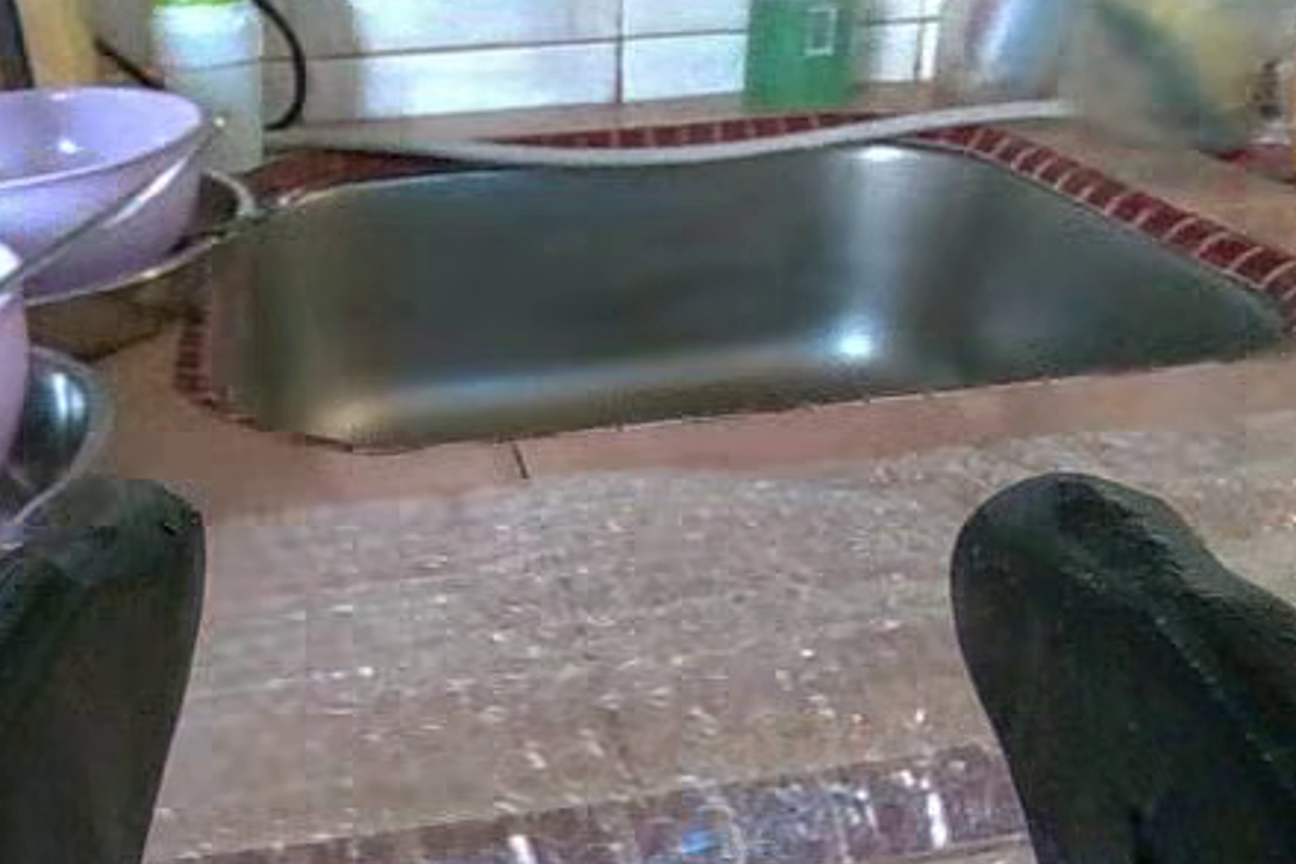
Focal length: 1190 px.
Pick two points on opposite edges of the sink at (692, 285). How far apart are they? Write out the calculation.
Physical size ~ 41.9 cm
Opposite edges: (198, 328), (1252, 238)
Size in the image = sqrt((1252 - 198)**2 + (328 - 238)**2) = 1058 px
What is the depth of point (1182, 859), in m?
0.070
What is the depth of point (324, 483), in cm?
32.0
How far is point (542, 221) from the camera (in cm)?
63.2
